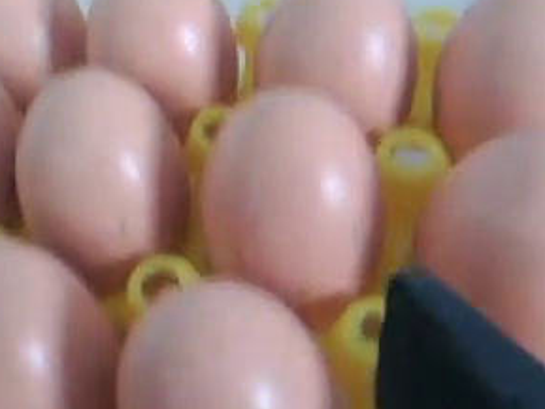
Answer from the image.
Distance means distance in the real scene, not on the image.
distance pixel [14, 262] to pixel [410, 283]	11 cm
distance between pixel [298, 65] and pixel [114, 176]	5 cm
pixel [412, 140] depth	24 cm
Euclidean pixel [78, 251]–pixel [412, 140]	9 cm
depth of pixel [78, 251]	22 cm
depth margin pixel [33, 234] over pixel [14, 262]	3 cm
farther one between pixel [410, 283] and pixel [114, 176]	pixel [114, 176]
